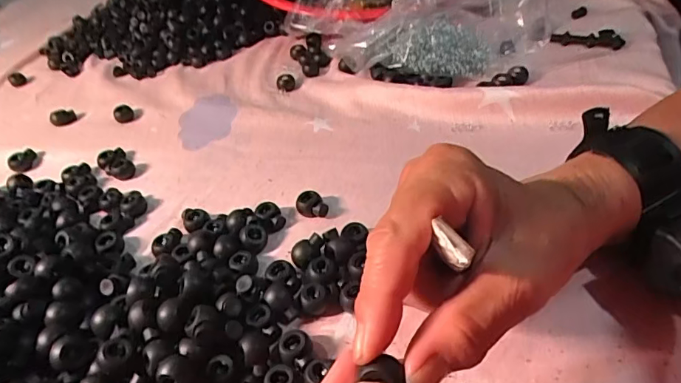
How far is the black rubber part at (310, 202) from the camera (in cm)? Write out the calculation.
Edges: (295, 206), (328, 206)
Physical span ≈ 2.2 cm
Span in the image = 328 − 295 = 33 px
Focal length ≈ 480 px
Depth = focal length × physical span / span in the image = 480 × 2.2 / 33 = 32.0 cm
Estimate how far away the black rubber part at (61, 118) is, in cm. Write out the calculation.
Edges: (49, 120), (76, 115)
Physical span ≈ 2.7 cm
Span in the image = √((76 − 49)² + (120 − 115)²) = 27 px
Depth = focal length × physical span / span in the image = 480 × 2.7 / 27 = 48.0 cm
